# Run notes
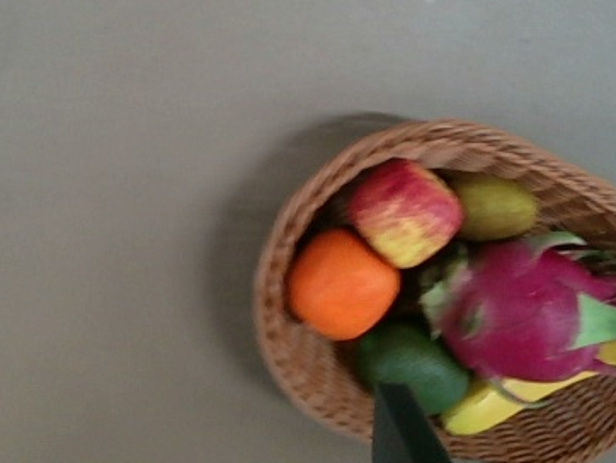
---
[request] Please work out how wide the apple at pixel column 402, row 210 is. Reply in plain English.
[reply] The span of the apple at pixel column 402, row 210 from edge to edge is 2.7 in.
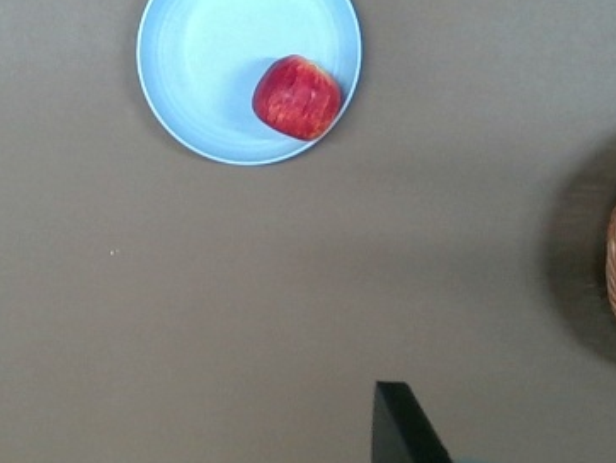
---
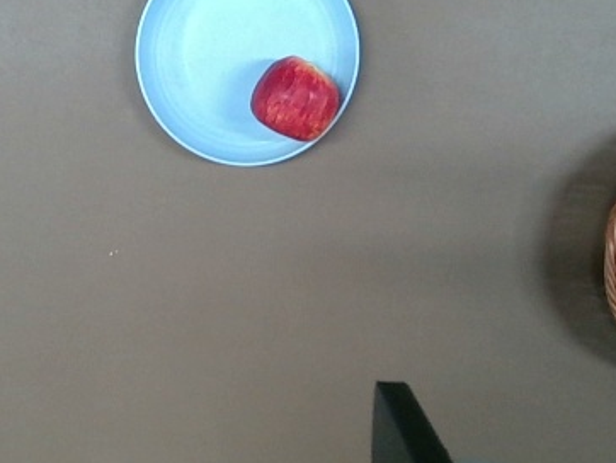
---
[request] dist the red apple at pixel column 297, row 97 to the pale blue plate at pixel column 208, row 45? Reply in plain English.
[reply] The actual distance between the red apple at pixel column 297, row 97 and the pale blue plate at pixel column 208, row 45 is close to 4.0 in.
